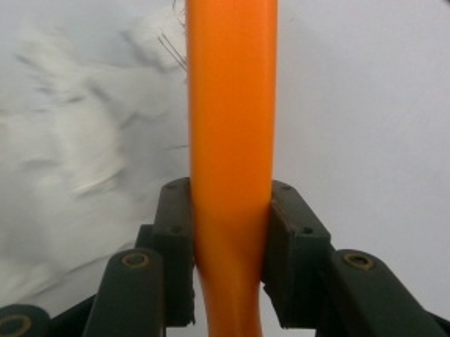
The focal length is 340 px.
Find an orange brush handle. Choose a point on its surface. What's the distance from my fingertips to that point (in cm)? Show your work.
Where the fingertips would meet: at (222, 207), depth ~ 11.2 cm
Orange brush handle: at (231, 25), depth ~ 7.7 cm
Forward = object depth - fingertip depth = 7.7 - 11.2 = -3.5 cm
Right of the fingertips ~ -0.1 cm
Down from the fingertips ~ -4.3 cm
Straight-line distance = sqrt(forward**2 + right**2 + down**2) = sqrt((-3.5)**2 + (-0.1)**2 + (-4.3)**2) = 5.5 cm
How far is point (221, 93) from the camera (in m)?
0.081
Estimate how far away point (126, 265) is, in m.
0.070
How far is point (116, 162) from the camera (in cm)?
19.4
